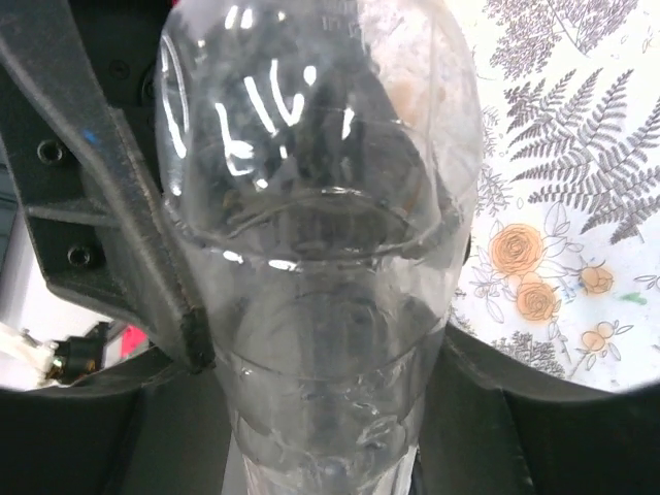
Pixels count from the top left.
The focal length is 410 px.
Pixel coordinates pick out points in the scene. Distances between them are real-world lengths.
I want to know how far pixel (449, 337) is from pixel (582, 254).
0.216 m
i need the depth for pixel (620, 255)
0.251 m
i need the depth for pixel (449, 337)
0.102 m
